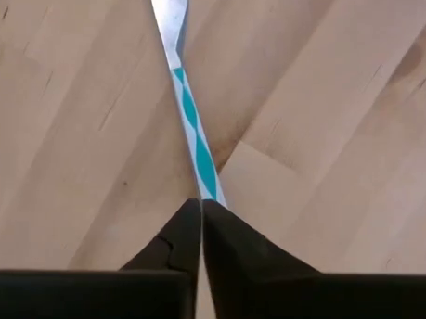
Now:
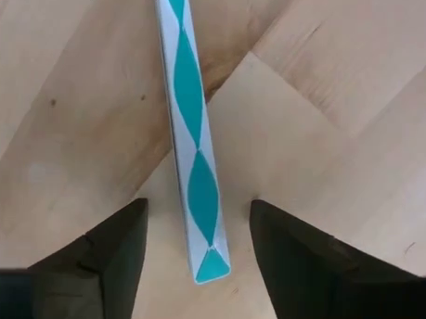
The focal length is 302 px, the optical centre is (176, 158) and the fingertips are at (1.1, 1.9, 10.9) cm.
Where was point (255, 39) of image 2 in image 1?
[242, 132]
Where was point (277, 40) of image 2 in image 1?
[258, 128]
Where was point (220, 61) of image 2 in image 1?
[223, 148]
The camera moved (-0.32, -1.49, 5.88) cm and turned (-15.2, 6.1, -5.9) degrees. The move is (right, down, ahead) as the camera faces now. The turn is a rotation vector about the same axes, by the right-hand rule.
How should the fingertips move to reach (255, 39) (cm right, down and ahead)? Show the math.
Match in image 1: (242, 132)
Lens distortion: small
Corrected for the turn = (242, 132) rotated by (15.2, -6.1, 5.9) degrees = (218, 54)
Shift in x = 218 − 255 = -37 px
Pixels from centre = 218 − 176 = 42 px
Depth = (focal length × move right − pixels from centre × move ahead) ÷ shift = (302 × (-0.32) − 42 × 5.88) ÷ (-37) = (-96.64 − 246.96) ÷ (-37) = -343.6 ÷ (-37) = 9.3 cm
Right of the camera = (x − centre x) × depth ÷ focal length = (255 − 176) × 9.3 ÷ 302 = 2.4 cm
Down from the camera = (y − centre y) × depth ÷ focal length = (39 − 158) × 9.3 ÷ 302 = -3.7 cm
Offset = (right, down, depth) − fingertips = (2.4, -3.7, 9.3) − (1.1, 1.9, 10.9) = (1.3, -5.6, -1.6) cm
Between the fingers? no
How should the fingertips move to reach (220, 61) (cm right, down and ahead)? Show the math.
Match in image 1: (223, 148)
Lens distortion: small
Corrected for the turn = (223, 148) rotated by (15.2, -6.1, 5.9) degrees = (197, 69)
Shift in x = 197 − 220 = -23 px
Pixels from centre = 197 − 176 = 21 px
Depth = (focal length × move right − pixels from centre × move ahead) ÷ shift = (302 × (-0.32) − 21 × 5.88) ÷ (-23) = (-96.64 − 123.48) ÷ (-23) = -220.12 ÷ (-23) = 9.6 cm
Right of the camera = (x − centre x) × depth ÷ focal length = (220 − 176) × 9.6 ÷ 302 = 1.4 cm
Down from the camera = (y − centre y) × depth ÷ focal length = (61 − 158) × 9.6 ÷ 302 = -3.1 cm
Offset = (right, down, depth) − fingertips = (1.4, -3.1, 9.6) − (1.1, 1.9, 10.9) = (0.3, -5.0, -1.3) cm
Between the fingers? no
